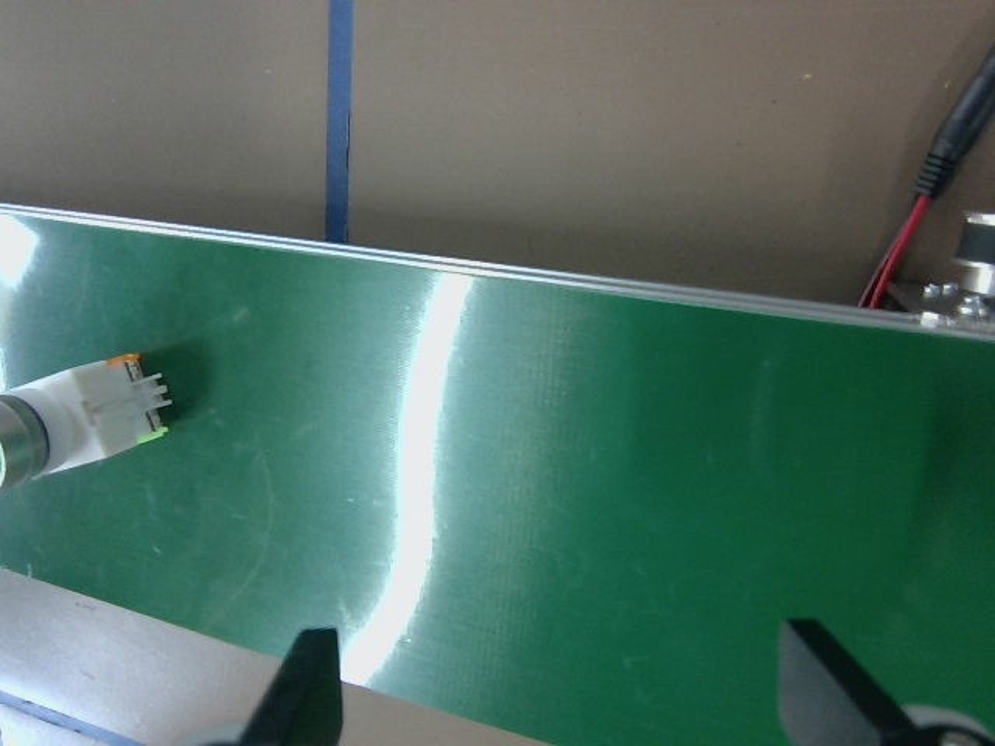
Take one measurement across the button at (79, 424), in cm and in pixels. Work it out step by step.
Actual span ≈ 3.1 cm
Opposite edges: (64, 372), (91, 461)
Span in pixels = √((91 - 64)² + (461 - 372)²) = 93 px
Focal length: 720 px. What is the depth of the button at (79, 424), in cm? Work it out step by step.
Depth = focal length · actual span / span in pixels = 720 · 3.1 / 93 = 24.0 cm
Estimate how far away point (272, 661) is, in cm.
36.9
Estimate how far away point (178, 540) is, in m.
0.266
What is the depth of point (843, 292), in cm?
24.3
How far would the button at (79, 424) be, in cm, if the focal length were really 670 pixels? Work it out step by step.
Depth = focal length · actual span / span in pixels = 670 · 3.1 / 93 = 22.3 cm
